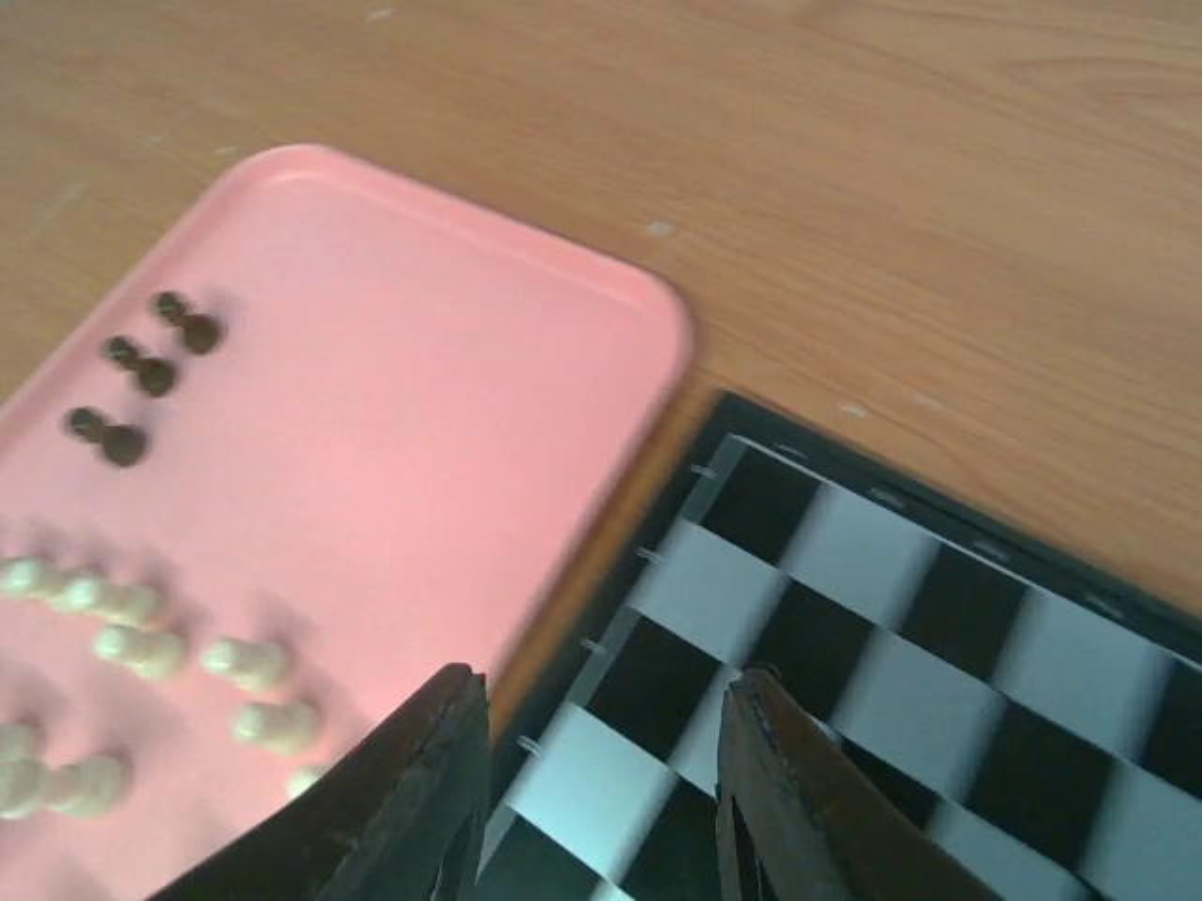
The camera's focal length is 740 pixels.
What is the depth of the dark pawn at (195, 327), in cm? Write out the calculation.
True size: about 2.7 cm
Endpoints: (161, 293), (214, 346)
Apparent size = sqrt((214 - 161)^2 + (346 - 293)^2) = 75 px
Distance from the camera = focal length * true size / apparent size = 740 * 2.7 / 75 = 26.6 cm
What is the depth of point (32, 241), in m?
0.330
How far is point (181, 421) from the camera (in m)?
0.277
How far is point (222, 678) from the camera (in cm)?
23.4
